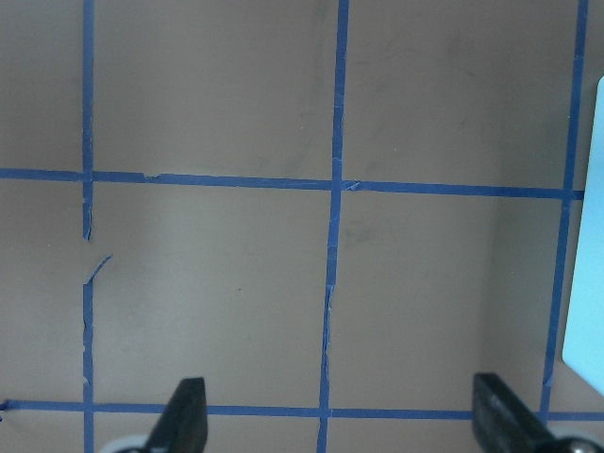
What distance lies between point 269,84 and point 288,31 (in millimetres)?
53

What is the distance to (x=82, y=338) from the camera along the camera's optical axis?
1.465ft

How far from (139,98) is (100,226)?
132 millimetres

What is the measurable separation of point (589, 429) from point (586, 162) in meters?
0.291

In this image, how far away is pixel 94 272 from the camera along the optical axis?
440mm

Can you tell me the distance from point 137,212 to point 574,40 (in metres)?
0.468

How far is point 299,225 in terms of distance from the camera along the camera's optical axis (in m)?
0.442

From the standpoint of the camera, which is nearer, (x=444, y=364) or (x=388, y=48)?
(x=388, y=48)

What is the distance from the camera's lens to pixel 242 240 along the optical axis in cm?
44.1

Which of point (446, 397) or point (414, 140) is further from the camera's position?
point (446, 397)

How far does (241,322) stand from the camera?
0.450 meters

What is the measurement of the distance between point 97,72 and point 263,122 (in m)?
0.166

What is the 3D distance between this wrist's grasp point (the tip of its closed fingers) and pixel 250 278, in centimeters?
29.5

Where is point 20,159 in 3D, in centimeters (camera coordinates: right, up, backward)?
(-28.2, 6.3, -42.6)

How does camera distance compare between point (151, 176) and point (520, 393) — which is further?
point (520, 393)

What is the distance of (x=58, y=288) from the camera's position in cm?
44.0

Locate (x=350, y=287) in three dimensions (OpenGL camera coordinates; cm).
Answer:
(4.4, -6.6, -45.0)

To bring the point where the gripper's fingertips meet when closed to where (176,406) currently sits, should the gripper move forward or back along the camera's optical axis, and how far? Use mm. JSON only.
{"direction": "back", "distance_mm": 36}

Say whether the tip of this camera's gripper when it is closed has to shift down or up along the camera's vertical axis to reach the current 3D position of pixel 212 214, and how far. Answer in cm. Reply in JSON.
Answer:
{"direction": "up", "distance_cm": 6.9}

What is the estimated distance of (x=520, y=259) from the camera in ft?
1.486

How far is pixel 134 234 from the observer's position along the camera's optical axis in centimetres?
43.7

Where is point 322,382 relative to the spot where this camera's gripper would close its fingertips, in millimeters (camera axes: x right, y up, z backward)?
(5, -108, -300)

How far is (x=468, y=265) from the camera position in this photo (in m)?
0.452

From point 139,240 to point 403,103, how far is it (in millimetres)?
297

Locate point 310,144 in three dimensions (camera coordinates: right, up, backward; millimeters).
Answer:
(2, 78, -434)
